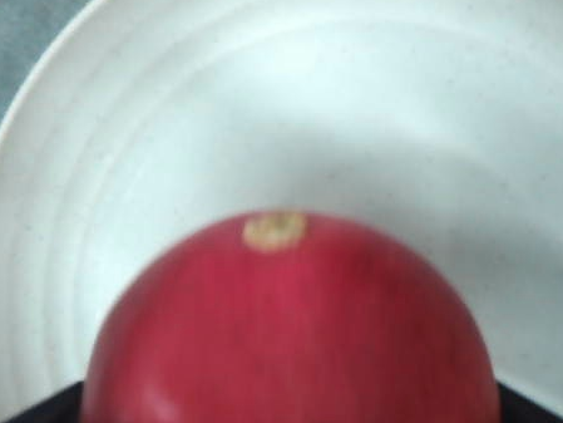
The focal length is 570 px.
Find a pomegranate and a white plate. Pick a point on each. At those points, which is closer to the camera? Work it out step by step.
Pomegranate: pixel (287, 390), depth ≈ 8.0 cm
White plate: pixel (475, 113), depth ≈ 12.9 cm
Compare the depths: 8.0 < 12.9
Answer: pomegranate
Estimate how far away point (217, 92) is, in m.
0.149
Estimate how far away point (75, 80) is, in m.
0.141
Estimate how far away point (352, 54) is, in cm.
13.6
